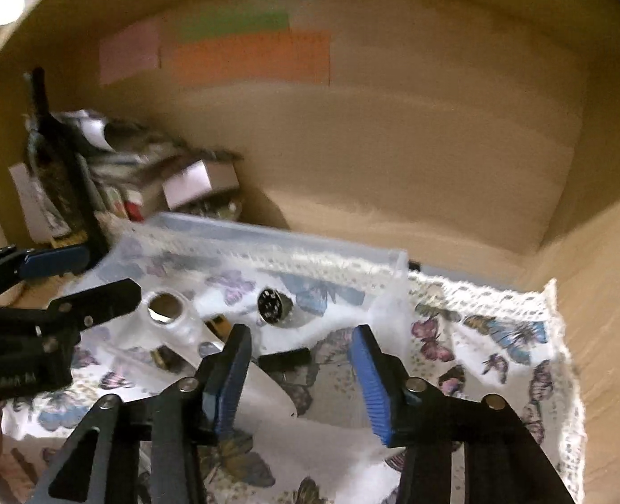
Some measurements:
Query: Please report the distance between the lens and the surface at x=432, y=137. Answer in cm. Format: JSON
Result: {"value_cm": 26.7}
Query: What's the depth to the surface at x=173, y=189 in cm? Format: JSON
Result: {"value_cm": 30.3}
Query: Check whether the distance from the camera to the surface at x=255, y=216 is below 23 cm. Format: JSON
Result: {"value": false}
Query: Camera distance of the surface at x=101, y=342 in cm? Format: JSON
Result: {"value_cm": 20.6}
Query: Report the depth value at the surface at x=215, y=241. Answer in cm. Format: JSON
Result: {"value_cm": 29.5}
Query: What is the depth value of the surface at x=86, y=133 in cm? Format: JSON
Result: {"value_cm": 22.5}
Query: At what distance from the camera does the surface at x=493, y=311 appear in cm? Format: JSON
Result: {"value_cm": 25.9}
